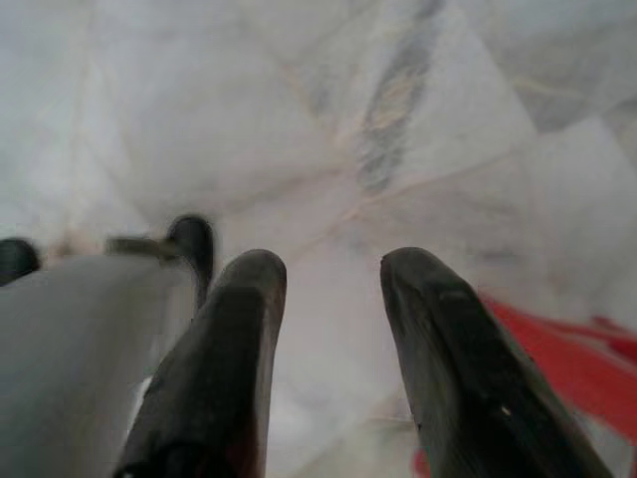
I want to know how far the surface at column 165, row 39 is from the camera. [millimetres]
604
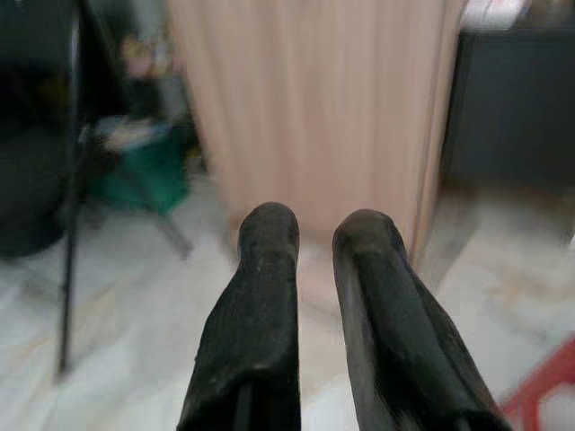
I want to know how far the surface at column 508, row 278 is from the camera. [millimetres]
913
